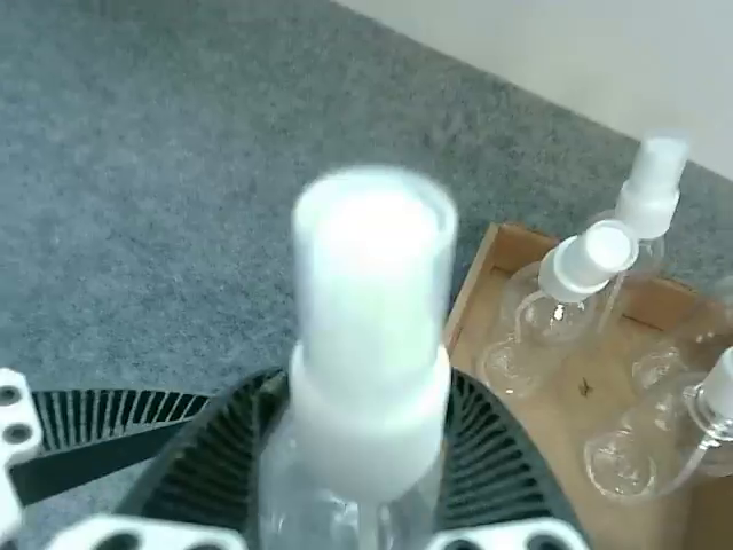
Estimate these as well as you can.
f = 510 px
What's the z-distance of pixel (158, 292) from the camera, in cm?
Its depth is about 32.6 centimetres.
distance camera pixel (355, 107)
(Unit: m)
Looks like 0.414 metres.
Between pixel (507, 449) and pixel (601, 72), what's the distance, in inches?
Straight line: 14.4 inches.
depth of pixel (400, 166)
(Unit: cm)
Around 38.1 centimetres.
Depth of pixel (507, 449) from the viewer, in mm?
97 millimetres.
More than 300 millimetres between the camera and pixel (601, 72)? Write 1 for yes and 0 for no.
1
